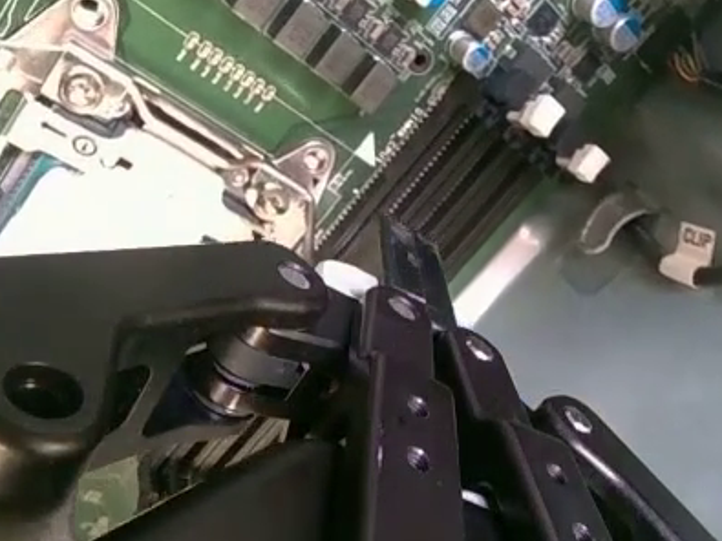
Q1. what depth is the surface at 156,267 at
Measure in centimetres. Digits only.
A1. 9.4

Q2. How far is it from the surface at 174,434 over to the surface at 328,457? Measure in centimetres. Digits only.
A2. 2.5

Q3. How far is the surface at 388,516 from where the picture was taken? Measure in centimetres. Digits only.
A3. 7.1

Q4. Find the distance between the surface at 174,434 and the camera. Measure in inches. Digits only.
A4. 3.9

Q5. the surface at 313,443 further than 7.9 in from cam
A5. no

